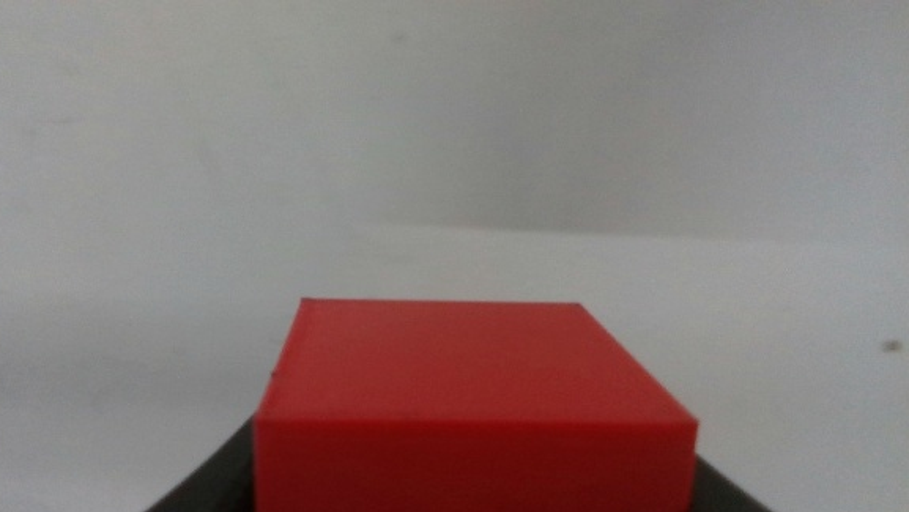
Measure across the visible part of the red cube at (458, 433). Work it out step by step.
Real span ≈ 6.6 cm
Opposite edges: (256, 433), (695, 433)
Span in pixels = 695 − 256 = 439 px
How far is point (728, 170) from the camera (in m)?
0.184
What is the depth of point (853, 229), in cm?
18.7
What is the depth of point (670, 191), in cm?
18.5
